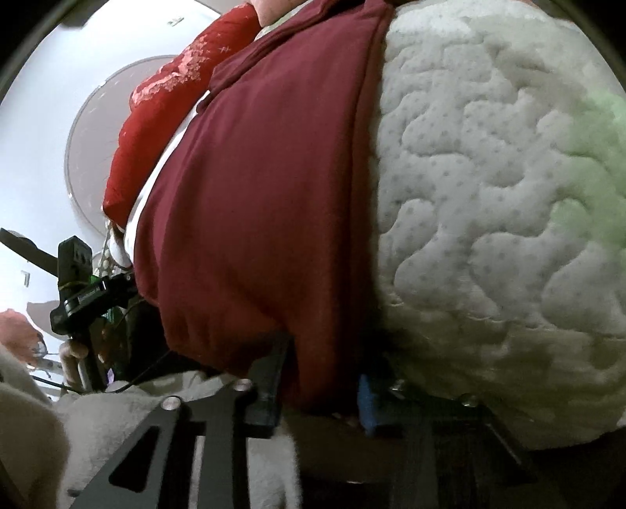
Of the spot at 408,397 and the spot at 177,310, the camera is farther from the spot at 177,310.
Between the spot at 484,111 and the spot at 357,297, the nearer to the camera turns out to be the spot at 484,111.
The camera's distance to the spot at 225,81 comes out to 24.7 cm.
